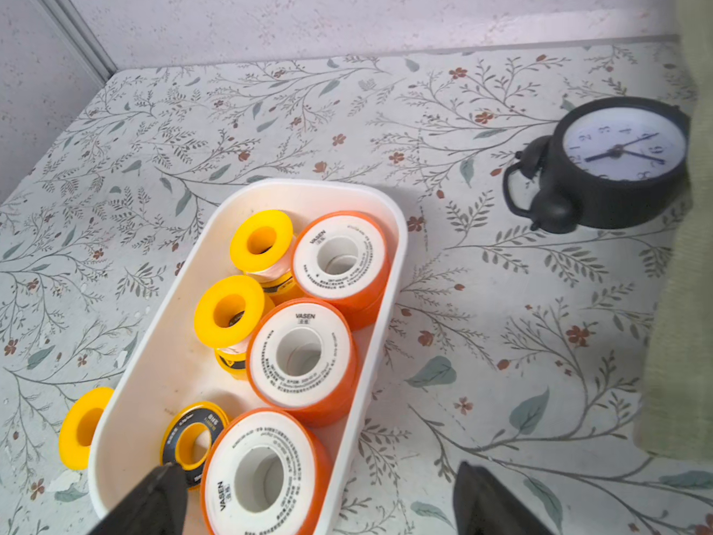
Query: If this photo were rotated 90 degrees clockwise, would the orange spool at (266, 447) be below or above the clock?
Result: above
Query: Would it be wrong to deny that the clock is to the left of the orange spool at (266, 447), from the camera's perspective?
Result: no
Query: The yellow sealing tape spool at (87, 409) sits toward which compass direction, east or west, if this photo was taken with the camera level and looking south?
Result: east
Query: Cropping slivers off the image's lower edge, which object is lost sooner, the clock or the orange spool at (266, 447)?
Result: the orange spool
